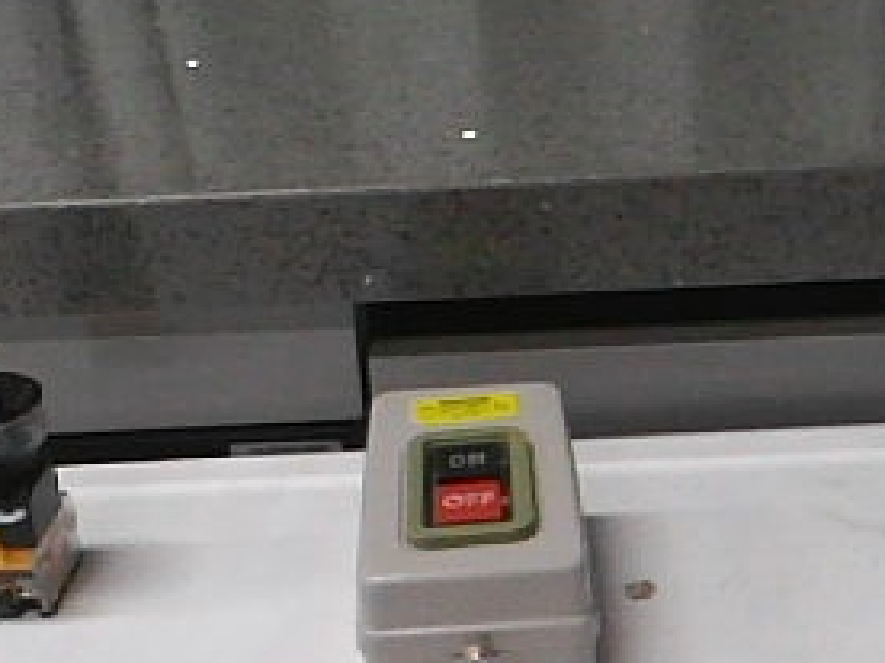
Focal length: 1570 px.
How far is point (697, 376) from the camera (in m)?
0.53
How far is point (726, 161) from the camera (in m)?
0.49
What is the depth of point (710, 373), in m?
0.53
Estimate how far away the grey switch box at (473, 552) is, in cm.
38.4
